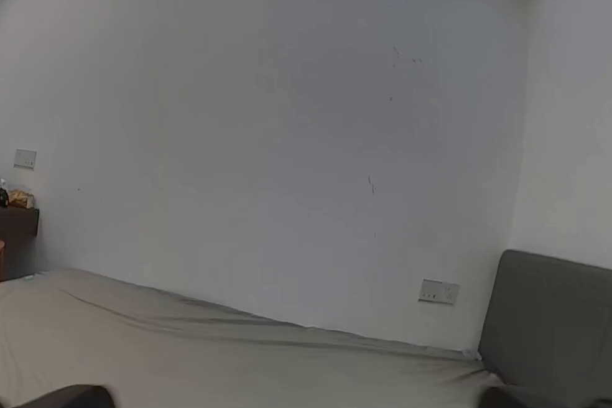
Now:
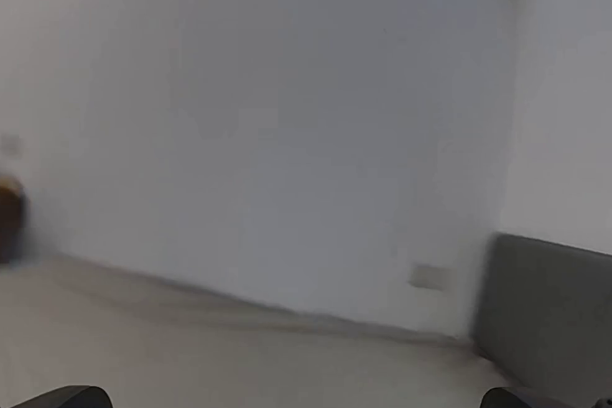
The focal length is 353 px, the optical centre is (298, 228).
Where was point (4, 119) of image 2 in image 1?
[16, 132]
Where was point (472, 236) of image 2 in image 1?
[482, 253]
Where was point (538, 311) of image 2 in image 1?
[546, 327]
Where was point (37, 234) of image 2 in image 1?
[48, 248]
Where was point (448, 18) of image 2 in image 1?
[455, 36]
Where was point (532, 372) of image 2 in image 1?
[539, 387]
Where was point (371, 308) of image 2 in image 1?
[380, 324]
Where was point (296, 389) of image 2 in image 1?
[306, 404]
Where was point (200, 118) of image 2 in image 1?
[212, 135]
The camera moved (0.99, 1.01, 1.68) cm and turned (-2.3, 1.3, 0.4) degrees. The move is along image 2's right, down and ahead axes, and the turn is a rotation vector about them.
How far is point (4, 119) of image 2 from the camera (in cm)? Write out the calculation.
Match in image 1: (16, 132)
Lens distortion: too large to triangulate
Depth ≈ 144.3 cm
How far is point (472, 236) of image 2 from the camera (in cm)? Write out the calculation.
Match in image 1: (482, 253)
Lens distortion: too large to triangulate
Depth ≈ 143.1 cm
